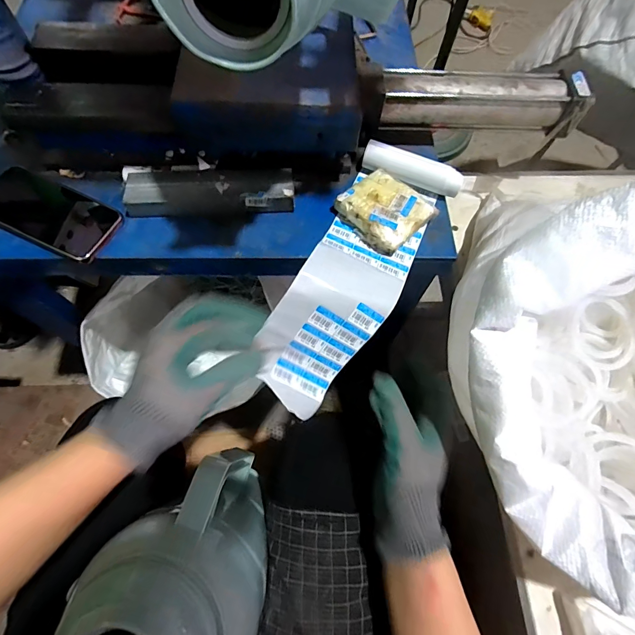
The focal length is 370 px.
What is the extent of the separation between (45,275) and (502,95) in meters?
1.173

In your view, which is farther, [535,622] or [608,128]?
[608,128]

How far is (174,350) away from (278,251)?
201 mm

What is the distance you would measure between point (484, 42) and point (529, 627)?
2.179 metres

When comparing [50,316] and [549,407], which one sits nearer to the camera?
[549,407]

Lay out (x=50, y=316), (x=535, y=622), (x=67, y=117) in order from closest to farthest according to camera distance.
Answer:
(x=535, y=622) → (x=67, y=117) → (x=50, y=316)

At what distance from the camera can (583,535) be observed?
0.881 feet

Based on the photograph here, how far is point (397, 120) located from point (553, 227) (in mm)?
295

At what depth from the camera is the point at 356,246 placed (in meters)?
0.458

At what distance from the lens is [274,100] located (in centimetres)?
39.7

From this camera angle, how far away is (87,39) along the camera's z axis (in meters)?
0.481

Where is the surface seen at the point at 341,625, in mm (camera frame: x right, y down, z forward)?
(22, 286, 347)

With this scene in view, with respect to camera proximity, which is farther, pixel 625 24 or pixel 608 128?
pixel 608 128

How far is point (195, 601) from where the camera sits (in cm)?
25.1

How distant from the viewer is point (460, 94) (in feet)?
1.543

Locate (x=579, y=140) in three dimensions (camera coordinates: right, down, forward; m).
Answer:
(0.706, -0.477, 1.009)

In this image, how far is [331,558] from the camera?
361 mm

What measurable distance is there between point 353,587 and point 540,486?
20.4 centimetres

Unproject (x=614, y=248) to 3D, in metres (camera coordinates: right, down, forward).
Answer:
(0.215, -0.050, 0.271)

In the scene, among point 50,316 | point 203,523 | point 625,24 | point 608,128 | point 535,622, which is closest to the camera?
point 203,523

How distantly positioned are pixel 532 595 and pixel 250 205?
52.4cm

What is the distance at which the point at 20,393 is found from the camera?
2.886 feet

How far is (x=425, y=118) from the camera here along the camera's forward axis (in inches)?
19.48
